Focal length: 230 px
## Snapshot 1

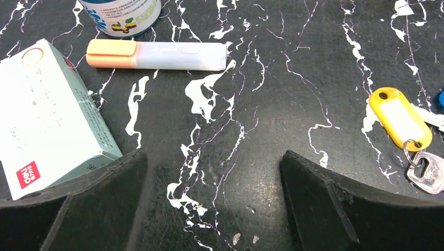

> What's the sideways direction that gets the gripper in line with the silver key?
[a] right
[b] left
a
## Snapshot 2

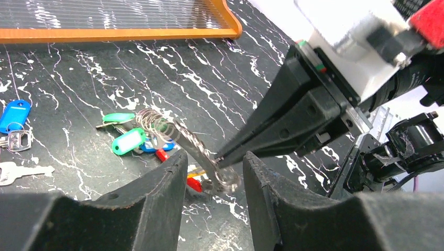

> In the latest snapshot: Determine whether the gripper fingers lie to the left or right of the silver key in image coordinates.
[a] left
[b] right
b
